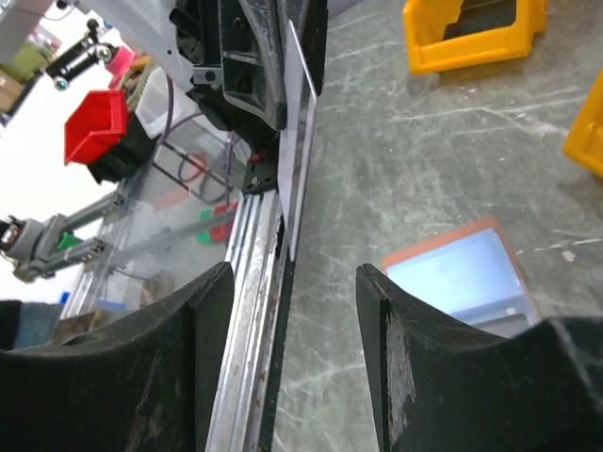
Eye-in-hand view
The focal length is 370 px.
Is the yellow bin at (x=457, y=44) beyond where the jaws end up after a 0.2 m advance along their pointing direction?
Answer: Yes.
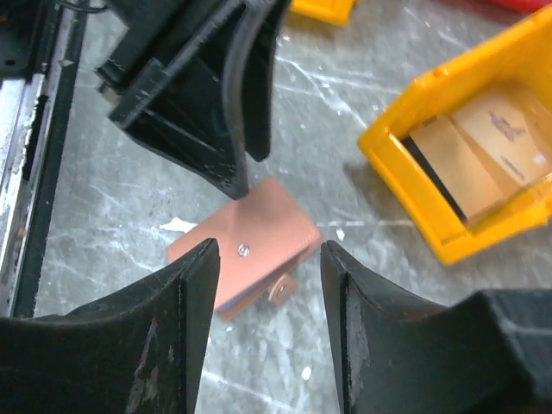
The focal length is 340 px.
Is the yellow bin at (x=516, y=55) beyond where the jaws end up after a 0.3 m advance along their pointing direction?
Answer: No.
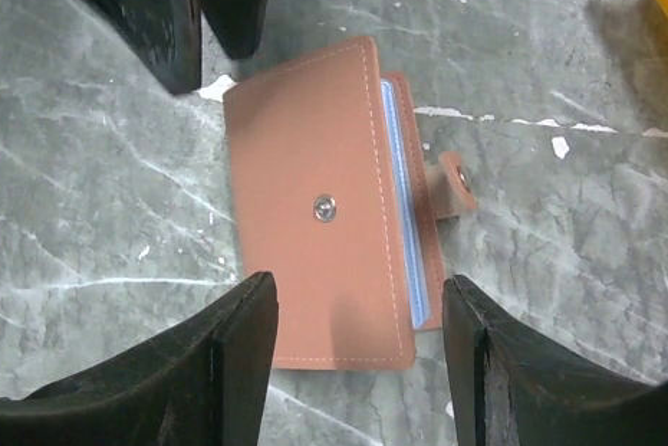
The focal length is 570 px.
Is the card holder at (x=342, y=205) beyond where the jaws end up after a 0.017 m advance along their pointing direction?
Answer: Yes.
